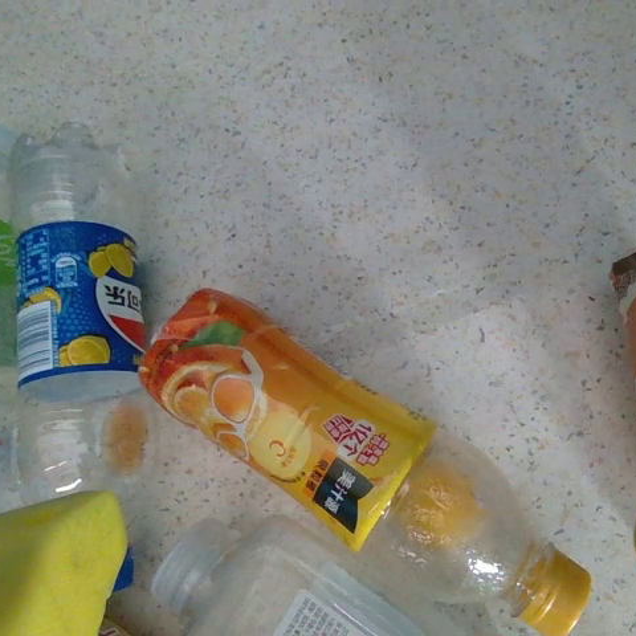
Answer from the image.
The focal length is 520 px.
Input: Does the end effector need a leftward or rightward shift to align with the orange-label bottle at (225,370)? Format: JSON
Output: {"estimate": "left"}
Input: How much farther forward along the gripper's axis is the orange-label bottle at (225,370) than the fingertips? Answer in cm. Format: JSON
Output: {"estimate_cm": 11.6}
